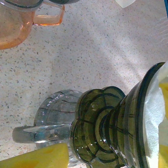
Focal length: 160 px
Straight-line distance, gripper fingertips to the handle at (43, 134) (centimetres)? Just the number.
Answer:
8.1
